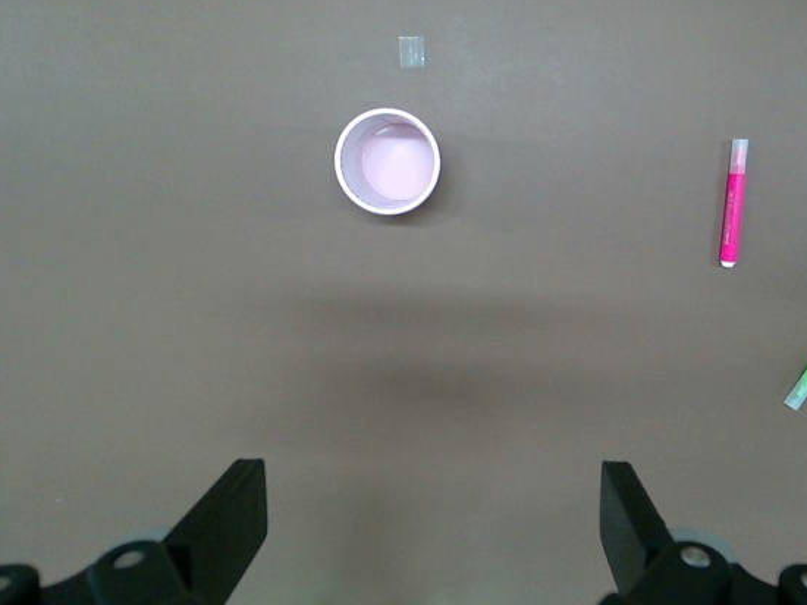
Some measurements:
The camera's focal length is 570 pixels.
offset from gripper axis to the pink cup at pixel <388, 163>: left: 74 mm / up: 122 mm
fingertip approach distance the pink cup at pixel <388, 163>: 421 mm
